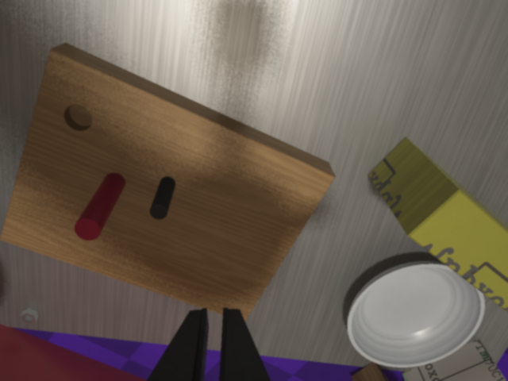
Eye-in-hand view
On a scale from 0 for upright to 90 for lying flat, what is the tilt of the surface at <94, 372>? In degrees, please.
0
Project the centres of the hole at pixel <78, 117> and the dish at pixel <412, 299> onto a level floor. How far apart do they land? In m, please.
0.25
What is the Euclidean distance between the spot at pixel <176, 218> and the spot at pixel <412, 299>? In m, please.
0.18
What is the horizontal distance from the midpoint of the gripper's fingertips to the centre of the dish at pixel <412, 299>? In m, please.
0.18
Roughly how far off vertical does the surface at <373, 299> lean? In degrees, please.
90
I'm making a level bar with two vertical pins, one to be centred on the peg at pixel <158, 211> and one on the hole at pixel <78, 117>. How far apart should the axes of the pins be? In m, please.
0.06
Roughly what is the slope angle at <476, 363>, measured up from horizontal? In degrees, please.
90
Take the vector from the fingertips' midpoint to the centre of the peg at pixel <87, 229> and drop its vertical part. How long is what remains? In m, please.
0.06
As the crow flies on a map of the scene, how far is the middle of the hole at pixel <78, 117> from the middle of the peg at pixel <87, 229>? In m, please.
0.04
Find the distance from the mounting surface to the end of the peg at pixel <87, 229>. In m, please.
0.05
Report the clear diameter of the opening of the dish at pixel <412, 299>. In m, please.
0.09
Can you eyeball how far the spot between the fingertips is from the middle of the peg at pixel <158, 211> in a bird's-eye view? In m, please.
0.04
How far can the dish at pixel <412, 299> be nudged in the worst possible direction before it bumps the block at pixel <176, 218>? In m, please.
0.06
